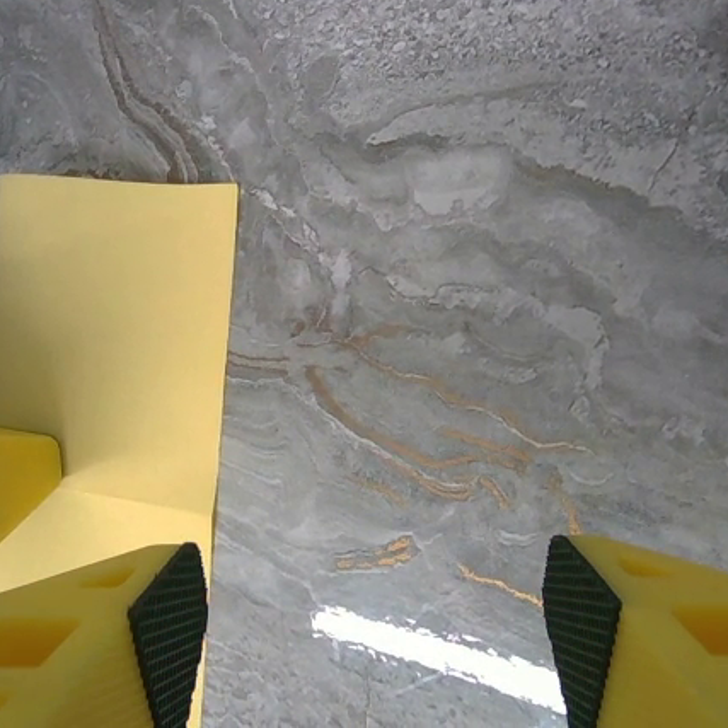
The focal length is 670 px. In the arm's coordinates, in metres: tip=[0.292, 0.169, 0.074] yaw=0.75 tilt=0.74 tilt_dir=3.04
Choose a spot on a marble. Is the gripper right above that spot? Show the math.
Marble: at (566, 164)
Going straight down, the gripper lands at: (517, 499)
Offset right in the picture: about 0.014 m
Offset up in the picture: about 0.073 m
Picture right, in the arm's axes = (cos(yaw), sin(yaw)) = (cos(0.75), sin(0.75)) = (0.732, 0.682)
Picture up, in the arm's axes = (-sin(yaw), cos(yaw)) = (-0.682, 0.732)
Move = offset right * picture right + offset up * picture up = 0.014 * (0.732, 0.682) + 0.073 * (-0.682, 0.732) = (-0.040, 0.063) m
Goal = tip + move = (0.292, 0.169) + (-0.040, 0.063) = (0.252, 0.232) m
Distance to move = sqrt((-0.040)^2 + 0.063^2) = 0.075 m
Lined up (within 0.02 m)? 0.075 >= 0.02, so no
